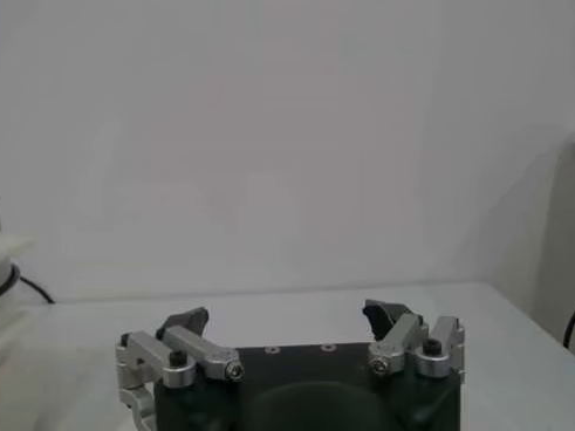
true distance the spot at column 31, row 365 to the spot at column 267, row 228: 34.9 centimeters
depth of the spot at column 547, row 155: 55.4 centimeters
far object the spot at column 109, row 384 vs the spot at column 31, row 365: the spot at column 109, row 384
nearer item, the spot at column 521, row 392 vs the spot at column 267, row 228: the spot at column 521, row 392
